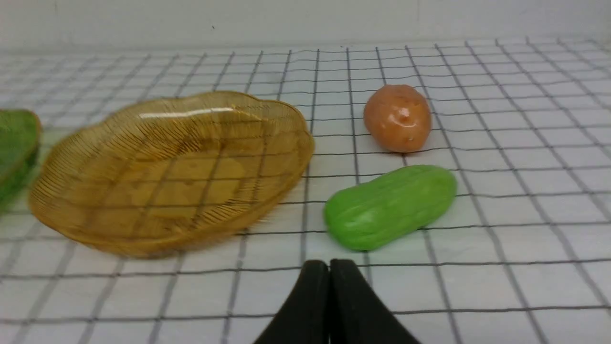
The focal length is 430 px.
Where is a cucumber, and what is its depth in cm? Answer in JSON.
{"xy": [380, 209], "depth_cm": 31.9}
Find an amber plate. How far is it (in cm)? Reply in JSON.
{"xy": [164, 177], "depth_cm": 43.3}
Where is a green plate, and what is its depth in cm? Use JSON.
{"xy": [20, 122], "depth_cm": 46.6}
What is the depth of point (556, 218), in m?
0.349
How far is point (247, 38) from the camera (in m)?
0.745
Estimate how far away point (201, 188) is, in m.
0.412
